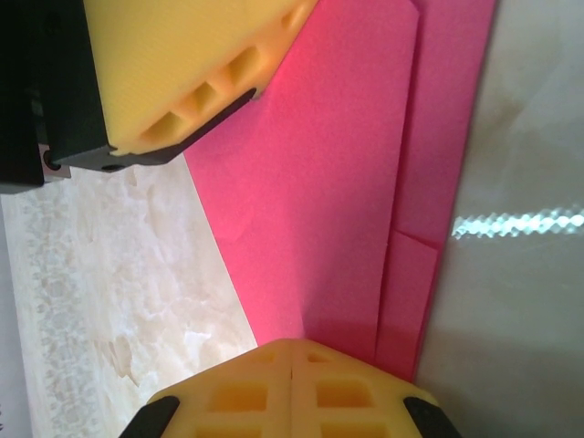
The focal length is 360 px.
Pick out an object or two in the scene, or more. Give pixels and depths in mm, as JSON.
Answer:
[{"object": "paper", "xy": [338, 182], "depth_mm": 80}]

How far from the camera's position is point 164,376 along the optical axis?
165mm

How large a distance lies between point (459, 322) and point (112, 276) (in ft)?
0.625

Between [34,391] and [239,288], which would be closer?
[239,288]

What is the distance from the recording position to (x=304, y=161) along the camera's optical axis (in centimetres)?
8.5

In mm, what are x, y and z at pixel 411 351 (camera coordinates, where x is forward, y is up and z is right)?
(72, -26, 24)

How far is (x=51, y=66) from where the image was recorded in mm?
66

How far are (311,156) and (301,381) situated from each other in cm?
4.8

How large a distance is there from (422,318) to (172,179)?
0.106m

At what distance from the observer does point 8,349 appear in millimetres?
585

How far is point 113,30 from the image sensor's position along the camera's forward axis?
63 millimetres

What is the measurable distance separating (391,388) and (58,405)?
17.00 inches

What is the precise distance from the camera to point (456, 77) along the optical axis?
0.198 ft

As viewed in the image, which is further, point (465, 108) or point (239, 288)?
point (239, 288)

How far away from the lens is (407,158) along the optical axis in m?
0.068

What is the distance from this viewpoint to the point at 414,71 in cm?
6.4

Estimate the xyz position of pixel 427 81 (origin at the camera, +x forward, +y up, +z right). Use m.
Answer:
(0.063, 0.025, 0.024)

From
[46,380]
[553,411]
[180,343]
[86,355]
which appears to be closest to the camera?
[553,411]
